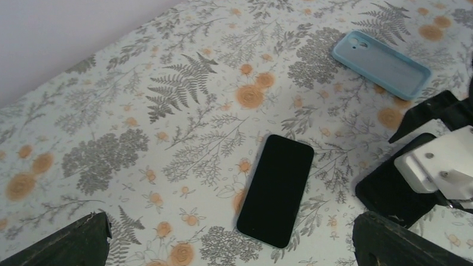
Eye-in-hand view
### How far are you from the floral cloth seen at x=120, y=141? Measure from the fingertips. Roughly is fine.
0.34 metres

